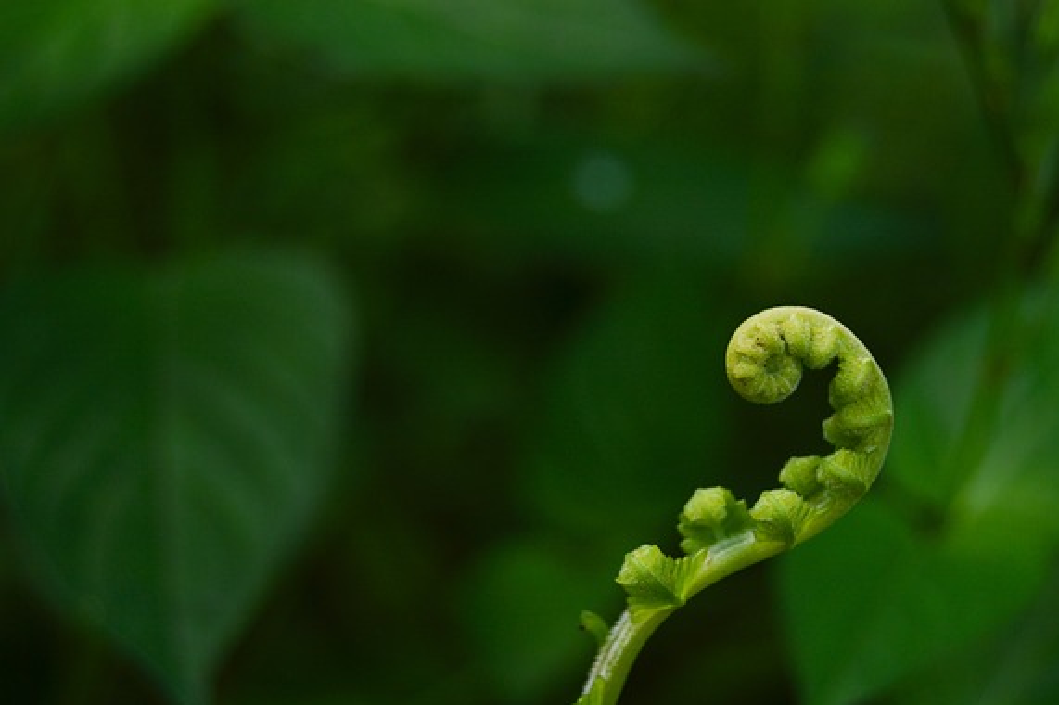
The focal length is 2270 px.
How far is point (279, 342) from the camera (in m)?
0.317
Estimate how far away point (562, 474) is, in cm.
34.2
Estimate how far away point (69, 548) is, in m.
0.279
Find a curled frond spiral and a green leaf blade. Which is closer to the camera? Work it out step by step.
Curled frond spiral: pixel (848, 425), depth ~ 19.4 cm
Green leaf blade: pixel (995, 503), depth ~ 29.9 cm
Depths: 19.4 < 29.9
Closer to the camera: curled frond spiral
